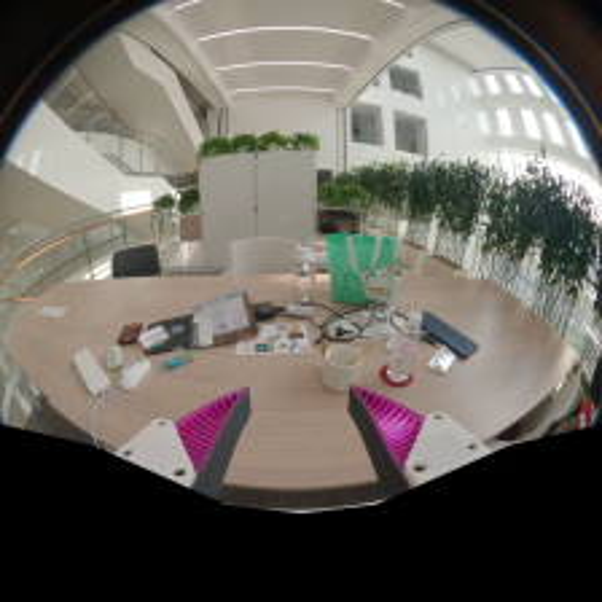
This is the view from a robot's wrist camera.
Question: What is the Euclidean distance between the surface at (434, 141) and the surface at (219, 380)? Roughly is fine.
Answer: It's about 747 centimetres.

Question: Find a green bag. Give the pixel, then the depth in cm.
Answer: (361, 264), 82 centimetres

Question: Between the round wooden table at pixel (283, 404) and the surface at (227, 159), which is further from where the shot was taken?
Answer: Probably the surface at (227, 159).

